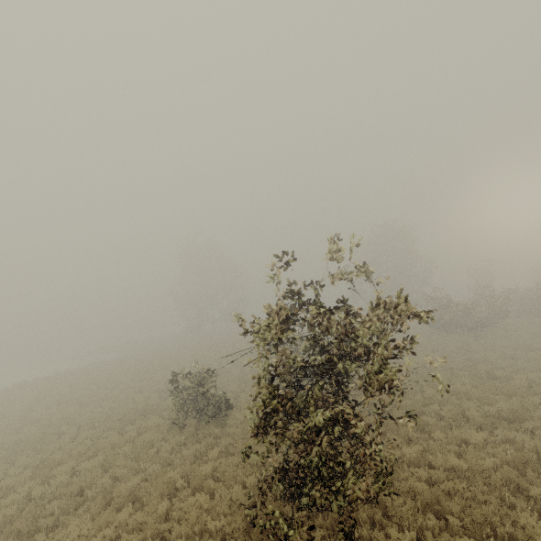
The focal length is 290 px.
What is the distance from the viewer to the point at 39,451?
13.5 meters

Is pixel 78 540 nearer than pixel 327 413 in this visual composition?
No

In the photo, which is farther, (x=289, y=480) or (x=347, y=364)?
(x=289, y=480)

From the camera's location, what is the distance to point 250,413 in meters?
6.15

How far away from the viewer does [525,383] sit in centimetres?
1393

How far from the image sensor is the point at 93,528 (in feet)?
25.3

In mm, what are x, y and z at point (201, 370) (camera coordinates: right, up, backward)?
(-3450, -5009, -14424)

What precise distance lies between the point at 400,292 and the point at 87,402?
75.2ft

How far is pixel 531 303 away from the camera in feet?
101

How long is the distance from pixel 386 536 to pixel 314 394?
4256 mm

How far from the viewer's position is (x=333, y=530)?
738 cm

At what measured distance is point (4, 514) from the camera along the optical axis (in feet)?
31.1

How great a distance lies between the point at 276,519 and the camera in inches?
310

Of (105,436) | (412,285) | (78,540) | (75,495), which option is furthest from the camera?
(412,285)

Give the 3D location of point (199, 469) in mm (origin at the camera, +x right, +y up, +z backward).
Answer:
(-2462, -6890, -10018)

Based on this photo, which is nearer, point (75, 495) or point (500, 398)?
point (75, 495)

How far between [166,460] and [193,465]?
1376mm

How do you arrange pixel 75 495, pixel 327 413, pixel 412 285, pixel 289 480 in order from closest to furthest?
pixel 327 413 → pixel 289 480 → pixel 75 495 → pixel 412 285

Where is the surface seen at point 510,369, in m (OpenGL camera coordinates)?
(13.08, -5.44, -16.35)

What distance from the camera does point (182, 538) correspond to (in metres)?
7.21
